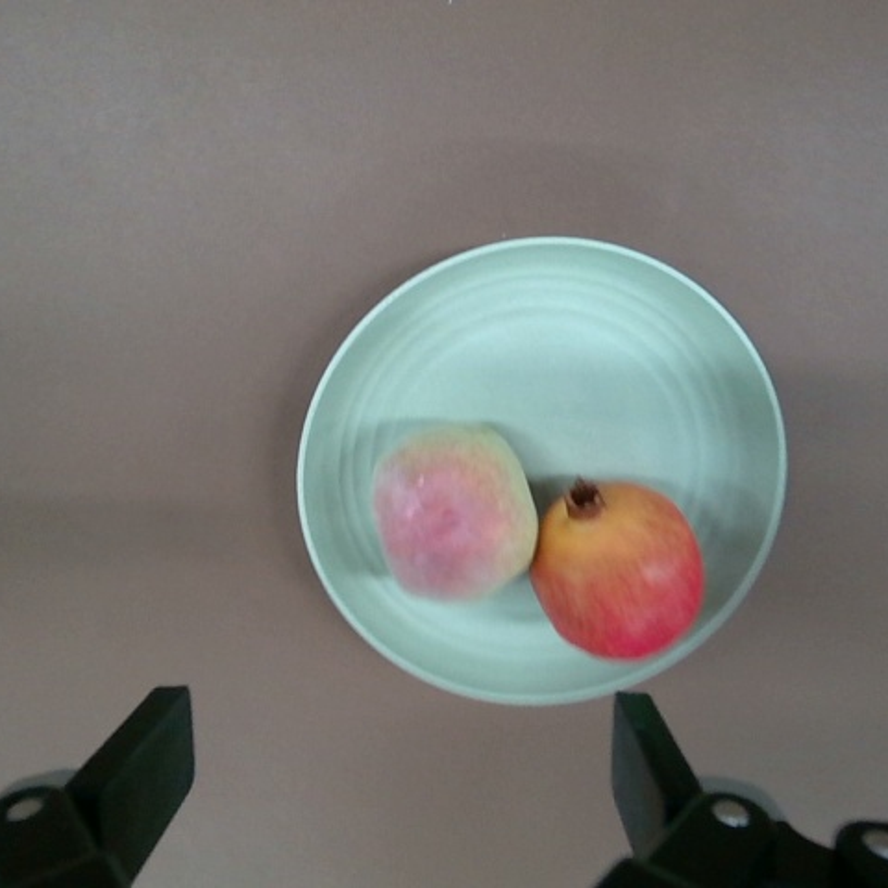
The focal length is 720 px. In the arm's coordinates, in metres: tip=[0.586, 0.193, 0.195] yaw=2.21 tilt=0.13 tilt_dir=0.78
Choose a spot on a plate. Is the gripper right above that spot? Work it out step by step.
Plate: pixel (600, 354)
Going straight down, the gripper lands at: (419, 521)
Gap right in the image ~ 0.084 m
Gap up in the image ~ 0.058 m
Image right, in the arm's axes = (cos(yaw), sin(yaw)) = (cos(2.21), sin(2.21)) = (-0.597, 0.803)
Image up, in the arm's axes = (-sin(yaw), cos(yaw)) = (-0.803, -0.597)
Move = gap right * image right + gap up * image up = 0.084 * (-0.597, 0.803) + 0.058 * (-0.803, -0.597) = (-0.097, 0.033) m
Goal = tip + move = (0.586, 0.193) + (-0.097, 0.033) = (0.489, 0.226) m
Distance to move = sqrt((-0.097)**2 + 0.033**2) = 0.102 m
Lined up (within 0.02 m)? 0.102 >= 0.02, so no
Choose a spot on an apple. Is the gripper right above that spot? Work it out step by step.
Apple: pixel (618, 572)
Going straight down, the gripper lands at: (419, 521)
Gap right in the image ~ 0.081 m
Gap up in the image ~ -0.024 m
Image right, in the arm's axes = (cos(yaw), sin(yaw)) = (cos(2.21), sin(2.21)) = (-0.597, 0.803)
Image up, in the arm's axes = (-sin(yaw), cos(yaw)) = (-0.803, -0.597)
Move = gap right * image right + gap up * image up = 0.081 * (-0.597, 0.803) + (-0.024) * (-0.803, -0.597) = (-0.029, 0.079) m
Goal = tip + move = (0.586, 0.193) + (-0.029, 0.079) = (0.557, 0.272) m
Distance to move = sqrt((-0.029)**2 + 0.079**2) = 0.084 m
Lined up (within 0.02 m)? 0.084 >= 0.02, so no
